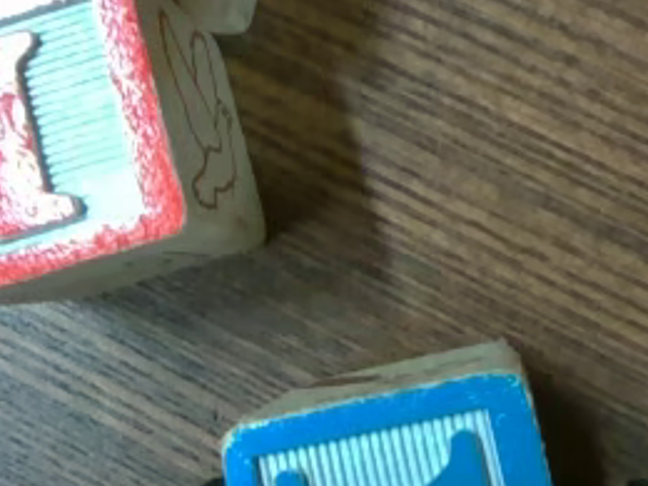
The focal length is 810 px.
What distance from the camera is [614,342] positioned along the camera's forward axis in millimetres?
100

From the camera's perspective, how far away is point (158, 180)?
80 millimetres

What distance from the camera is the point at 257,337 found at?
10.9cm

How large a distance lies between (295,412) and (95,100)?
3.6 cm

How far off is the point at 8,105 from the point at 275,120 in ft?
0.117

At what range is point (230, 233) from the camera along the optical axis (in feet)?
0.304

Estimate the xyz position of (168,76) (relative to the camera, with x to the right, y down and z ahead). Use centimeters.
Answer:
(-1.6, -1.7, 8.5)

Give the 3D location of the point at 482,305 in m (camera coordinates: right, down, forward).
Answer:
(0.021, 0.008, 0.103)

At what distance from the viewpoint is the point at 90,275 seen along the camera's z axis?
0.300ft

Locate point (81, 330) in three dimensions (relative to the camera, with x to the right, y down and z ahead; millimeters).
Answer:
(-32, 12, 113)

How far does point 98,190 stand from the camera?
81mm

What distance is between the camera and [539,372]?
10.2cm

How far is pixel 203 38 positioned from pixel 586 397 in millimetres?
66

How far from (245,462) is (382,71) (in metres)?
0.054

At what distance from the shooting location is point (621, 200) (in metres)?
0.100

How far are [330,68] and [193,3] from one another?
2.1 cm

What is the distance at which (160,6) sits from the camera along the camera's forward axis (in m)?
0.088

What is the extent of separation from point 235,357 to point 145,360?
12mm
